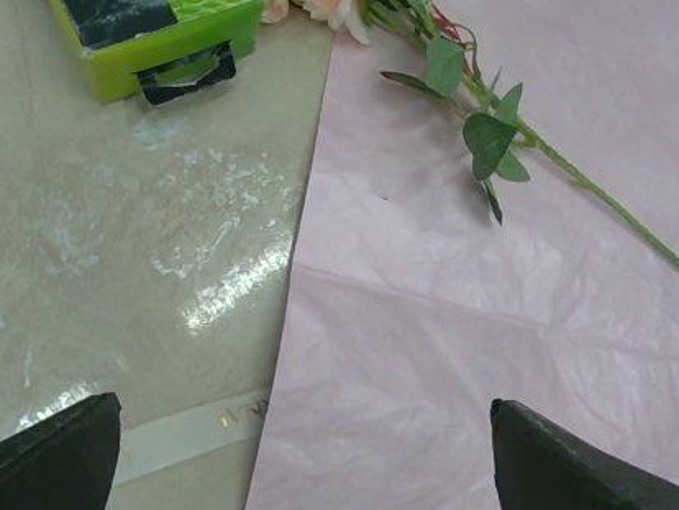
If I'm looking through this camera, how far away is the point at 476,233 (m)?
About 0.402 m.
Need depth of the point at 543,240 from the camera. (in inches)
About 16.3 in.
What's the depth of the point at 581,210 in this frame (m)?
About 0.426 m.
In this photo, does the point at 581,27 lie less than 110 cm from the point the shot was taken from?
Yes.
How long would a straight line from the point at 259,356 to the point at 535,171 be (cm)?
About 21.7 cm.
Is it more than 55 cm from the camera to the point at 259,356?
No.
